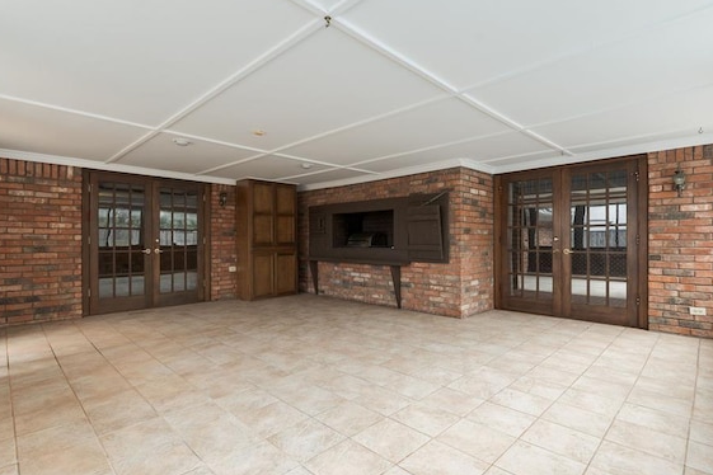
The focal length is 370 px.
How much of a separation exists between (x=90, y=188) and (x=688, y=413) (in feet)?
23.5

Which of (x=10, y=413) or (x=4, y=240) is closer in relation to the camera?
(x=10, y=413)

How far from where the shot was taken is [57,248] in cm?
518

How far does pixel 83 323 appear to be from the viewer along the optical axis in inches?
197

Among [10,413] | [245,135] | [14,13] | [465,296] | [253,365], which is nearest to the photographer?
[14,13]

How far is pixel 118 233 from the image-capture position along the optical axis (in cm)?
575

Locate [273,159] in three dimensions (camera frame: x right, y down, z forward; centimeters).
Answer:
(-119, -112, 527)

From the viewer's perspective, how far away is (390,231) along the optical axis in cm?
697

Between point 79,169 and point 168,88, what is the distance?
12.2ft

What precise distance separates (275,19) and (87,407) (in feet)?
9.17

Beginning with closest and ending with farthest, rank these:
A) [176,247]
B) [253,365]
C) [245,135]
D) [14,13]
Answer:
[14,13] → [253,365] → [245,135] → [176,247]

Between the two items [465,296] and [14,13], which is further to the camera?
[465,296]

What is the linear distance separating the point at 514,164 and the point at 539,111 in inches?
94.2

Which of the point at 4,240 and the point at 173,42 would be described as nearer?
the point at 173,42

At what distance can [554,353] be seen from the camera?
3705mm

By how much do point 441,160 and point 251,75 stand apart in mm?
3410

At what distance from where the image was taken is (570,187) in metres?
5.28

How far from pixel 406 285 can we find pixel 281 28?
15.0 feet

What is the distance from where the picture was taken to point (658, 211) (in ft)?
14.9

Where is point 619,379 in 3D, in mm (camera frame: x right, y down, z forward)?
(2154, 1163, 3063)

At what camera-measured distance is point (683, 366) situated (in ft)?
11.0

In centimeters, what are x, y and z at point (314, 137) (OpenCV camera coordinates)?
(-48, -113, 419)

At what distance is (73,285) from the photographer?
5290 millimetres
